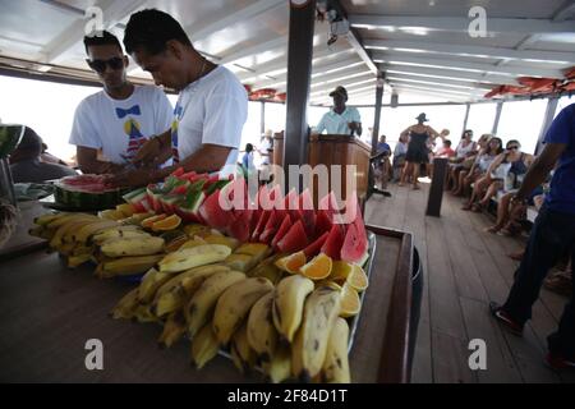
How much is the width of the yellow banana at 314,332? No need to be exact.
About 2in
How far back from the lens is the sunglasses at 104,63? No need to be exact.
About 47in
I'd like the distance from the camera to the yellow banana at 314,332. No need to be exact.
About 19in
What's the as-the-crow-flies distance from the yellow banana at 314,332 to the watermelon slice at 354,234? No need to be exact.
About 12in
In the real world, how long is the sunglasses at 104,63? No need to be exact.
About 5in
